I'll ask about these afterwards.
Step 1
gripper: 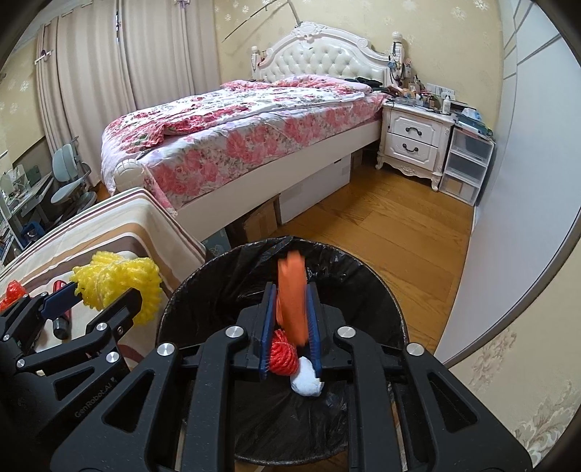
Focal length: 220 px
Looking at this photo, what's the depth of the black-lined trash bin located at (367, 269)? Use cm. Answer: approx. 25.1 cm
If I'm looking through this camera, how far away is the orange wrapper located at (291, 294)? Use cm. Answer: approx. 11.0 cm
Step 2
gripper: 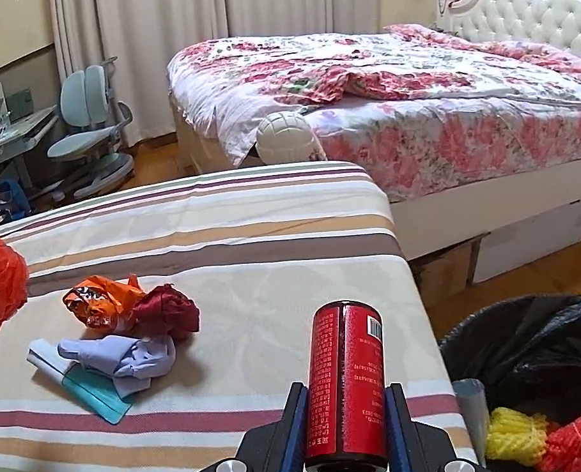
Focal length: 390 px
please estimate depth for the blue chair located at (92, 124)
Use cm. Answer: approx. 227.9 cm
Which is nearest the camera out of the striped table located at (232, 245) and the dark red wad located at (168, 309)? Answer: the dark red wad
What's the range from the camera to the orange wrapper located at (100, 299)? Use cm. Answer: approx. 21.7 cm
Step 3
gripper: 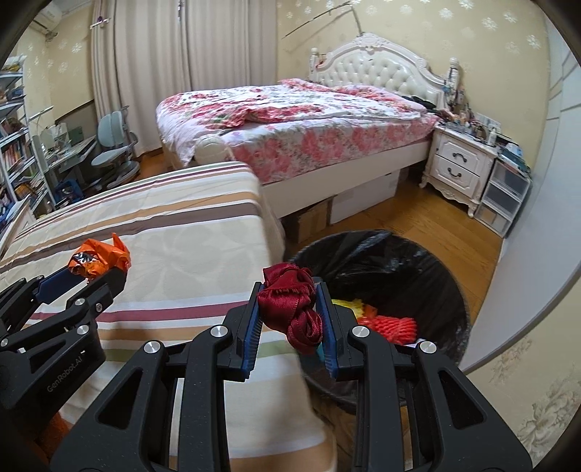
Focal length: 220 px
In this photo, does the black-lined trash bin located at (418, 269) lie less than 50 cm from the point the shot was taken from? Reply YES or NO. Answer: YES
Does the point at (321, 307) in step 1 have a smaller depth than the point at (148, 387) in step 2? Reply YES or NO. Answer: YES
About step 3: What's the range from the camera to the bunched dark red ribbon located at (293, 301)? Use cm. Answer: approx. 9.9 cm
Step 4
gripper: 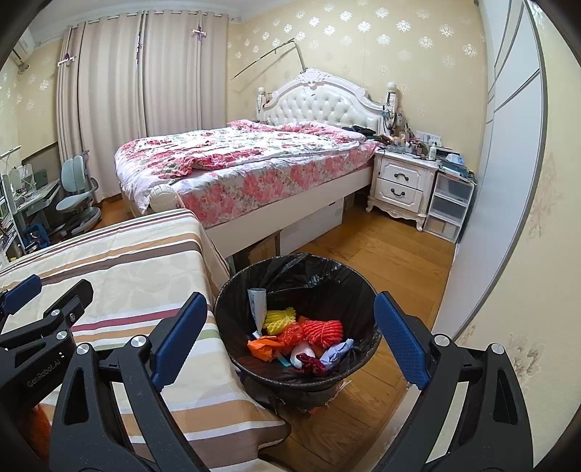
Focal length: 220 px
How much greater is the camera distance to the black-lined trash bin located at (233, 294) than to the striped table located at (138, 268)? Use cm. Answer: approx. 9.0 cm
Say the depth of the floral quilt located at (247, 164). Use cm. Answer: approx. 90.5 cm
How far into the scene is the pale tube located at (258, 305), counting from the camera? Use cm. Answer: approx. 39.1 cm
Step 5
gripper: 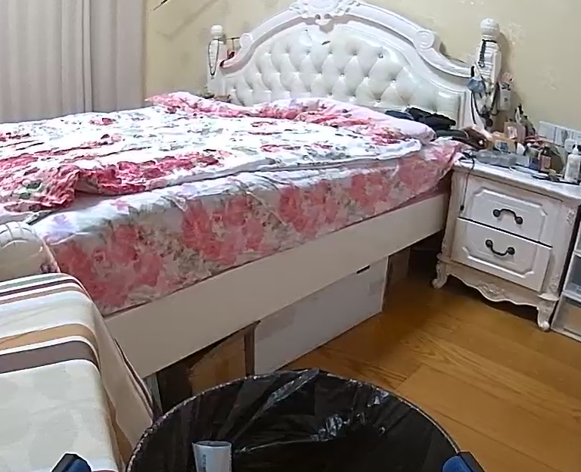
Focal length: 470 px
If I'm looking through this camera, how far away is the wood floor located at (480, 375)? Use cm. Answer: approx. 134.7 cm
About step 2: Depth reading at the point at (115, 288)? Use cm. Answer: approx. 22.2 cm
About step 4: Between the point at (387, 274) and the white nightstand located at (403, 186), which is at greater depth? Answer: the white nightstand located at (403, 186)
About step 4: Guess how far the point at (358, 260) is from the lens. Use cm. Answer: approx. 132.0 cm
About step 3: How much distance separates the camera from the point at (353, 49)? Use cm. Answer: approx. 175.8 cm
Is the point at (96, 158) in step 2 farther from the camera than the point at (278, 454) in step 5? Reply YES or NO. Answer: YES
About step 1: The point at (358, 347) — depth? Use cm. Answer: approx. 6.7 cm
